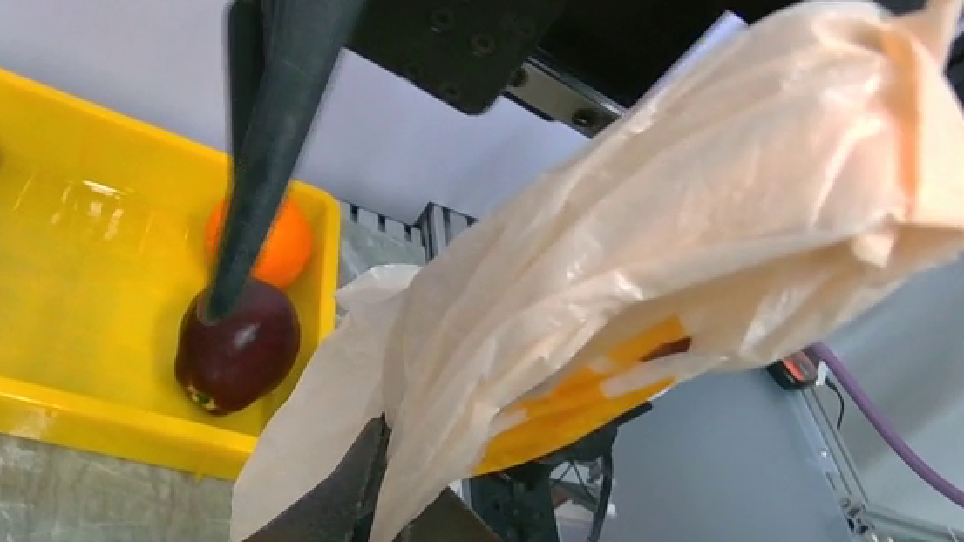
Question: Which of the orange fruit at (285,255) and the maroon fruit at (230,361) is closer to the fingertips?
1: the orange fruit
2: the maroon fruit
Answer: 2

